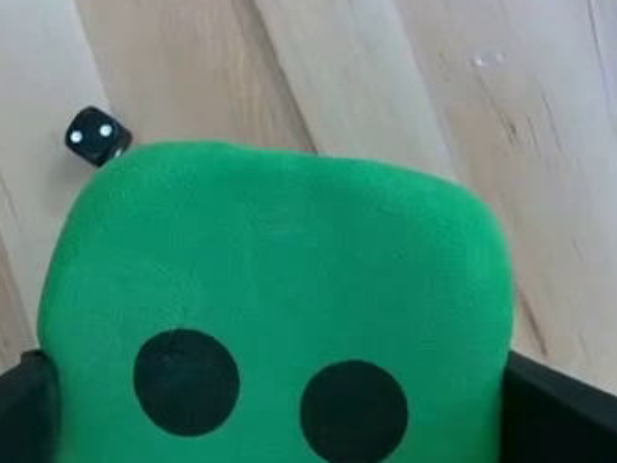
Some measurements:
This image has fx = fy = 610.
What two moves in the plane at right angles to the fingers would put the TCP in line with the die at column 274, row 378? Left by 3 millimeters, then up by 8 millimeters
